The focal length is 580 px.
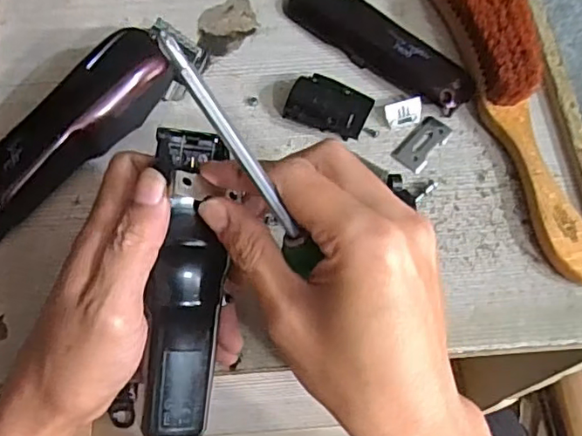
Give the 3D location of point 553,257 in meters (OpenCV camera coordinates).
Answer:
(0.150, 0.023, 0.340)

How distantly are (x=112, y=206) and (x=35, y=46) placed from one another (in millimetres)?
201

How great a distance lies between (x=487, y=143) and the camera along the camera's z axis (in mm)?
384

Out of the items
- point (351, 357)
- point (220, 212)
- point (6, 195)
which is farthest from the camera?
point (6, 195)

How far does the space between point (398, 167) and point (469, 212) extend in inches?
2.01

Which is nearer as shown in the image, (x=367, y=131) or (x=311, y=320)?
(x=311, y=320)

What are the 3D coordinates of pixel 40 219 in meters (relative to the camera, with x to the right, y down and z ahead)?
(-0.153, 0.001, 0.352)

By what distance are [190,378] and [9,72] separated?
0.847 ft

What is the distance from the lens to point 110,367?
24.7 cm

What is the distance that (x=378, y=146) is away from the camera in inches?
15.02

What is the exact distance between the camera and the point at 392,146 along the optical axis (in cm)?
38.3

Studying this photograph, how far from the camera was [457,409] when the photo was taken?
25.2cm

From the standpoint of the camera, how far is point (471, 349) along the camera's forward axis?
0.324m

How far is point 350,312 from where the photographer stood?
0.227 m

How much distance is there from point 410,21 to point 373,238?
25.5 centimetres

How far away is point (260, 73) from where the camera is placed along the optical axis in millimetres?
407

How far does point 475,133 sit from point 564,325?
5.20 inches

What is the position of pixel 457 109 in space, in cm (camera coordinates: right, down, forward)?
(10.8, -7.0, 39.3)

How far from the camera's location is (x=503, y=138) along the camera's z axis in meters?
0.377

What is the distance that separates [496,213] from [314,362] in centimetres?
17.9

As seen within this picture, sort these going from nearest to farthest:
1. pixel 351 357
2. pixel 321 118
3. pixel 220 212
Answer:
pixel 351 357
pixel 220 212
pixel 321 118

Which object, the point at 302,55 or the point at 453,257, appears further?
the point at 302,55

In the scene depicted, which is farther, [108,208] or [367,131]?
[367,131]
